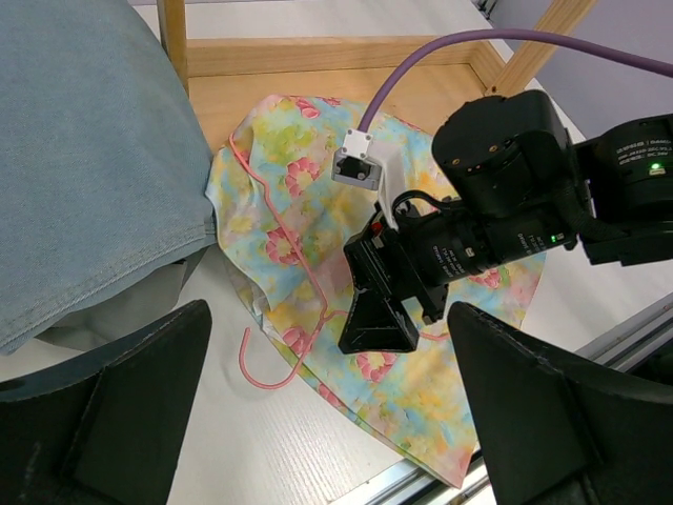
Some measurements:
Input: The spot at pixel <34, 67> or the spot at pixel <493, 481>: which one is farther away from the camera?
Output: The spot at pixel <34, 67>
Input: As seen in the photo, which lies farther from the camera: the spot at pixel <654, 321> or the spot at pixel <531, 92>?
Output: The spot at pixel <654, 321>
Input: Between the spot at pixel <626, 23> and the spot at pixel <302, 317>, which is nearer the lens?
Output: The spot at pixel <302, 317>
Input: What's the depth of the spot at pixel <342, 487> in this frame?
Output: Approximately 37.4 cm
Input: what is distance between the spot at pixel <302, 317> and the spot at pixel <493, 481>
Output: Approximately 33.3 cm
